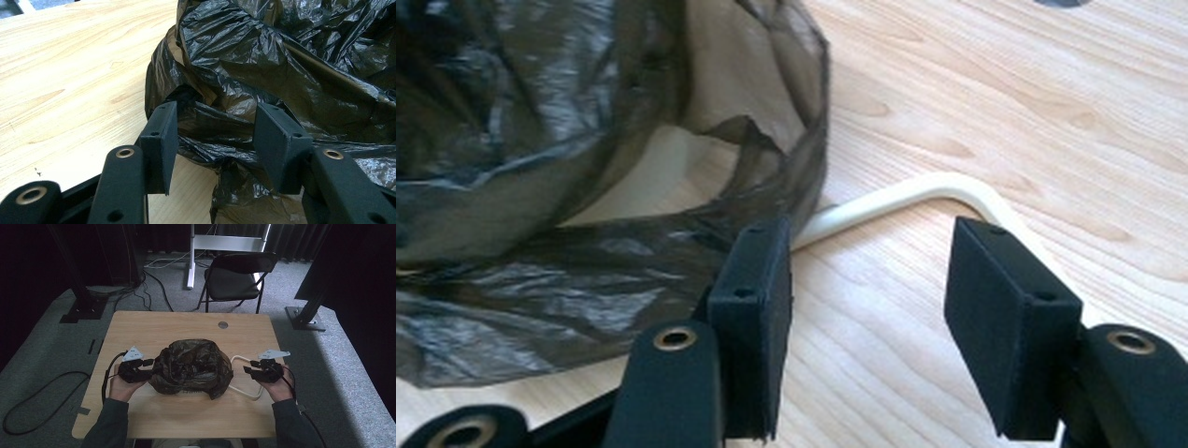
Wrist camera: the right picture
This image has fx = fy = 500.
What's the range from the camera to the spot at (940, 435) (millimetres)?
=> 183 millimetres
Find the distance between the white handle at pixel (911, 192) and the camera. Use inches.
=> 9.0 inches
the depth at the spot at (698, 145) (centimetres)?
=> 25.7 centimetres
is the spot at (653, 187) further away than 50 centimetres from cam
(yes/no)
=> no
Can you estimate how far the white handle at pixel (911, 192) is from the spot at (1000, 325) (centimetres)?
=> 15.6 centimetres
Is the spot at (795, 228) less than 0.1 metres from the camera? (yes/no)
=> no
